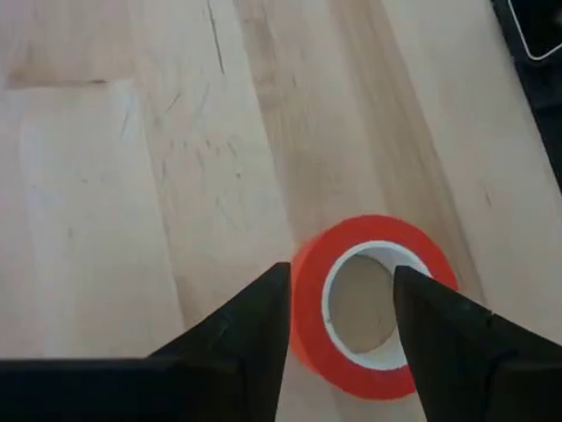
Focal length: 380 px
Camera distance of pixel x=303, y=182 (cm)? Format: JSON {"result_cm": 15.6}
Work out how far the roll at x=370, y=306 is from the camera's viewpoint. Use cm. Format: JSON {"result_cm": 14.9}
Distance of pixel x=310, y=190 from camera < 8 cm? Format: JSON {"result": false}
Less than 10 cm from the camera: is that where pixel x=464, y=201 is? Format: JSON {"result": false}
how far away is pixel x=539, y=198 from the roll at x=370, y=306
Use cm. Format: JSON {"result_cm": 10.6}
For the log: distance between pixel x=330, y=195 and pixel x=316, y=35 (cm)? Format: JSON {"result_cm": 7.5}
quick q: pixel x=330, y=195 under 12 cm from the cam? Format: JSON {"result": false}
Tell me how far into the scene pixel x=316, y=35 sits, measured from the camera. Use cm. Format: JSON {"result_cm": 17.3}
